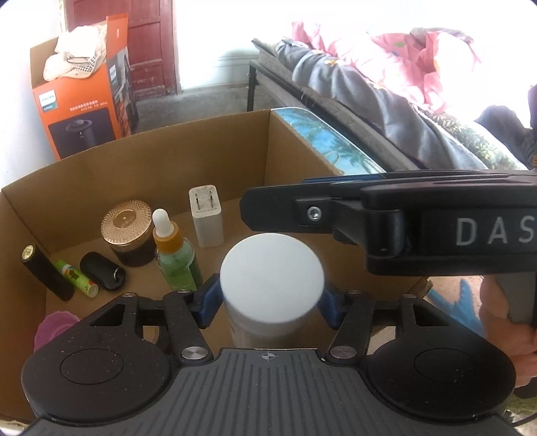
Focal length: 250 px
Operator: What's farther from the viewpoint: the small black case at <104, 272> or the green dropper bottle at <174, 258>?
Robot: small black case
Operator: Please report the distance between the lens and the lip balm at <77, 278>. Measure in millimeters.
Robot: 190
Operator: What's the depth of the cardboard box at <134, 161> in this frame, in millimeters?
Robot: 206
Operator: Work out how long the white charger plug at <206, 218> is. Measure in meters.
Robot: 0.06
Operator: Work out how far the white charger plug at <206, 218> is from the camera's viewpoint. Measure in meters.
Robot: 0.22
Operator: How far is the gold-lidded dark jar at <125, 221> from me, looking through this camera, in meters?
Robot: 0.21
